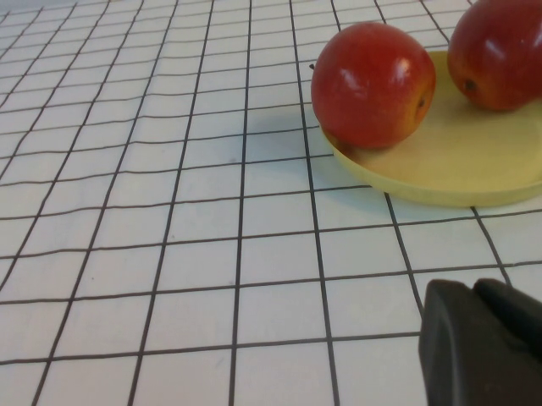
the yellow plate at <440, 172> further from lens than the surface at <272, 111>
Return JSON. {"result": false}
Which lies at a shorter distance from the camera: the surface at <103, 162> or the surface at <66, 27>? Return JSON. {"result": "surface at <103, 162>"}
From the camera's point of view, which is nearer: the surface at <100, 186> or the surface at <35, 266>? Return JSON. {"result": "surface at <35, 266>"}
is the surface at <382, 302> more distant from the lens than the surface at <13, 52>
Return JSON. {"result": false}
What's the straight distance from the surface at <35, 266> over to the yellow plate at <440, 172>, in meters? Return JSON. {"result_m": 0.270}
